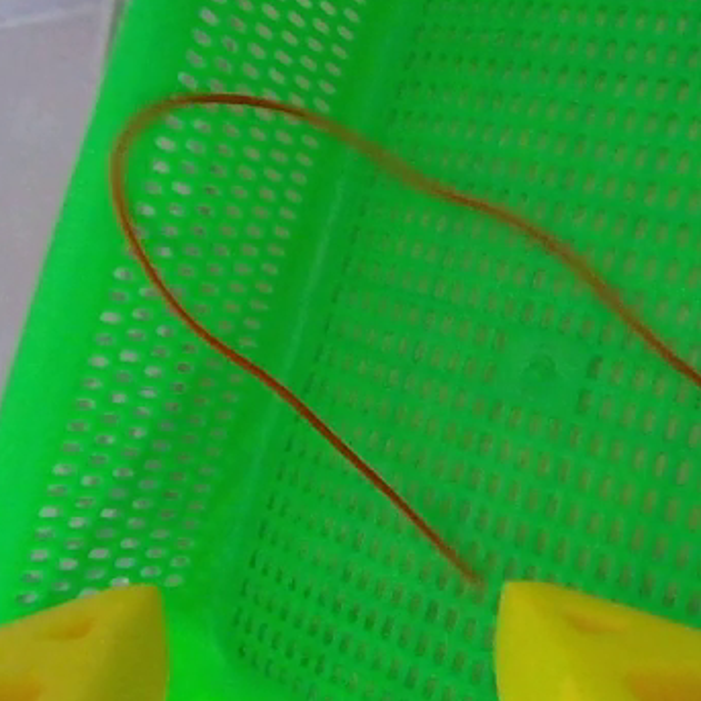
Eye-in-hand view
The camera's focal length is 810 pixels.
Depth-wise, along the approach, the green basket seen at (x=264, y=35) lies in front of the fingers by 22 cm.
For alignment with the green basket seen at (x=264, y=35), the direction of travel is left.
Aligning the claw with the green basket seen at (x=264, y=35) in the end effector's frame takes 2 cm left and 4 cm up.
